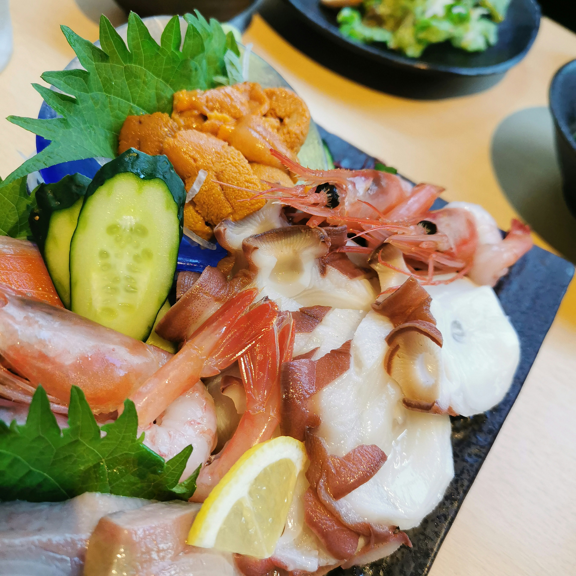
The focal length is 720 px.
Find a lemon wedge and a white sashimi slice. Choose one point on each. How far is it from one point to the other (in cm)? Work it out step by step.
Lemon wedge: pixel (251, 500), depth ≈ 20.7 cm
White sashimi slice: pixel (389, 431), depth ≈ 24.3 cm
Gap in the image plane ≈ 4.7 cm
Depth gap = 24.3 − 20.7 = 3.6 cm
Distance = √(gap in the image plane² + depth gap²) = √(4.7² + 3.6²) = 5.9 cm
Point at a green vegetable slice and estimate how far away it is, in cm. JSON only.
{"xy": [126, 243], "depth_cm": 23.3}
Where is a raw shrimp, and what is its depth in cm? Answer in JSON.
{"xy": [256, 400], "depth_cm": 23.1}
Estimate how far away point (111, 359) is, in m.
0.22
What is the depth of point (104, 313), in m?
0.23
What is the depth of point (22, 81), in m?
0.35
